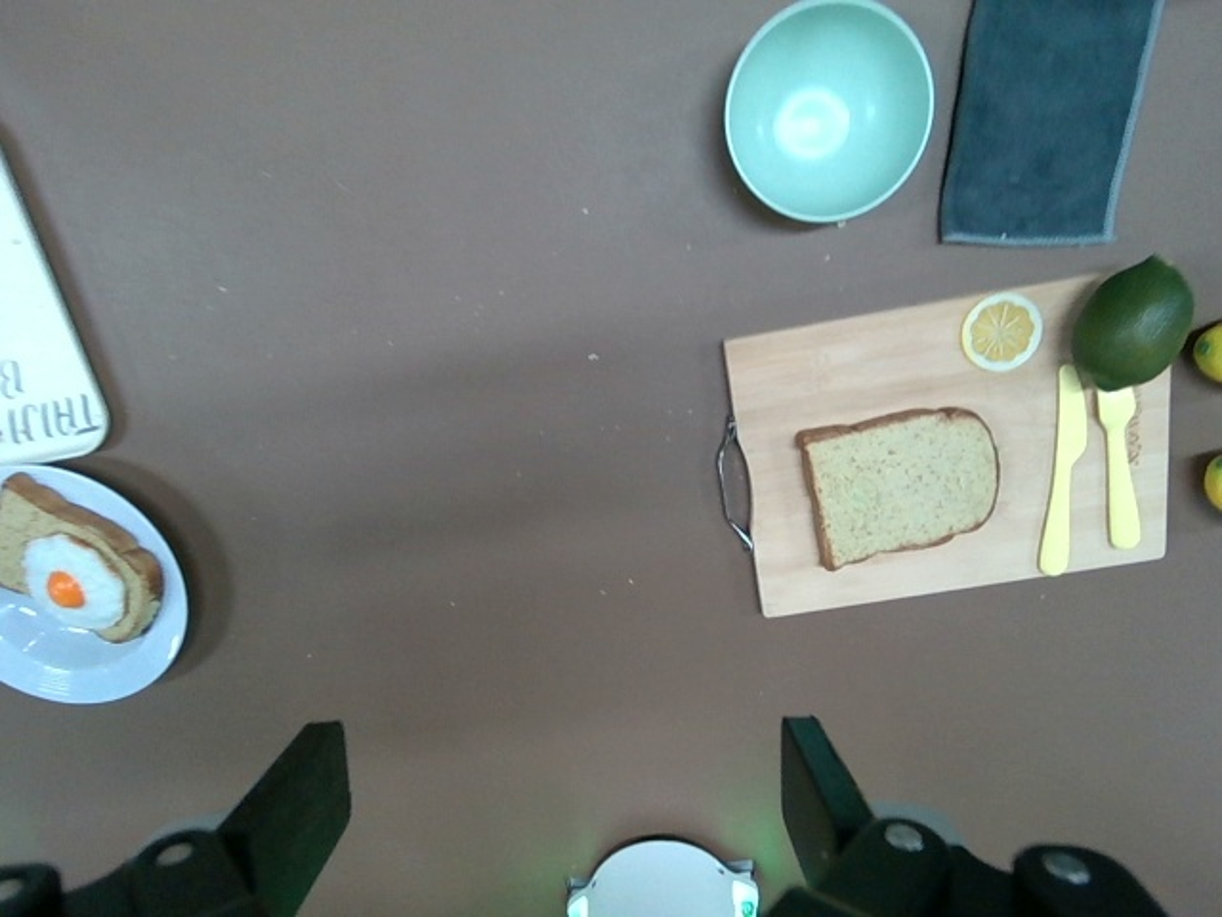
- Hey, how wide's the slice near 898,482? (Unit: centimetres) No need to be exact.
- ~14 cm
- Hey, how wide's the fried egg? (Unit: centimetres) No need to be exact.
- ~9 cm
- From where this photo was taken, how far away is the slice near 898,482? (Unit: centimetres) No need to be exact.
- ~57 cm
